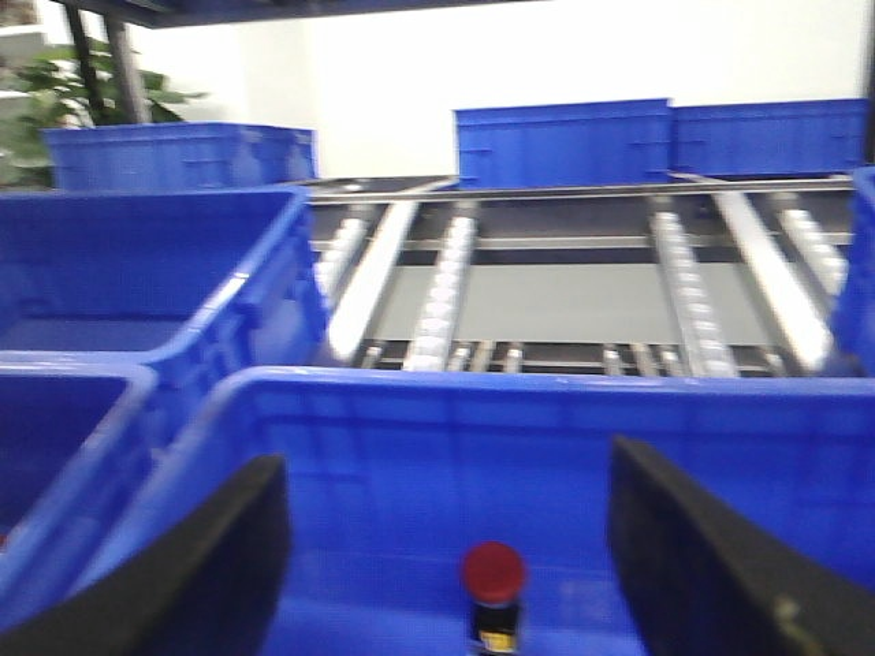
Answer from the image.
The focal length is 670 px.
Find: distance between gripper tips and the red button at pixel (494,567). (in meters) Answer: 0.303 m.
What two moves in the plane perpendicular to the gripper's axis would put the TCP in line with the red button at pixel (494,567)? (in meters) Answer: Right by 0.031 m, down by 0.207 m.
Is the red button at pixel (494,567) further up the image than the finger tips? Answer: No.
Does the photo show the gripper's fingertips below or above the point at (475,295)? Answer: Below.
